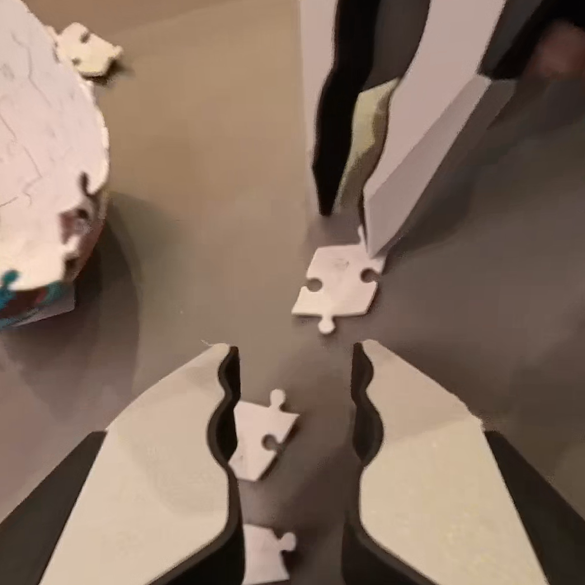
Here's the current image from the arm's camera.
- Estimate the camera's range to the surface at (277, 387).
Options: 71.8 cm | 15.8 cm | 33.7 cm
- 15.8 cm
- Is the surface at (111, 42) more in the foreground than the surface at (13, 359)?
Options: No | Yes
- No
- What's the distance from my viewpoint to the surface at (383, 90)?
Options: 43.5 cm | 20.0 cm
- 20.0 cm
- Say the depth of the surface at (311, 237).
Options: 18.1 cm | 37.0 cm
- 18.1 cm
